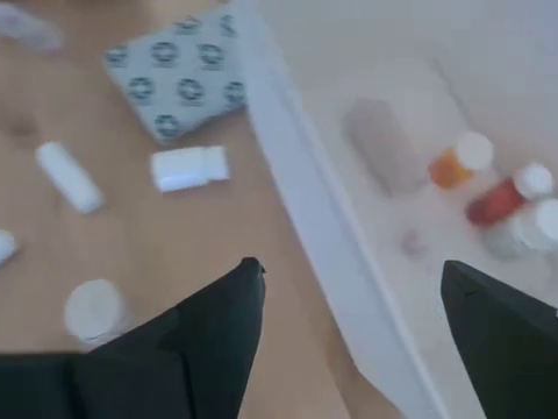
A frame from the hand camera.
Q1. How much is the width of the soft cylindrical roll at (69, 176)?
A: 1.1 cm
B: 3.1 cm
C: 0.7 cm
D: 1.9 cm
A1. B

Q2. What is the real-world size of the soft cylindrical roll at (69, 176) at its longest?
A: 3.7 cm
B: 1.7 cm
C: 8.2 cm
A2. C

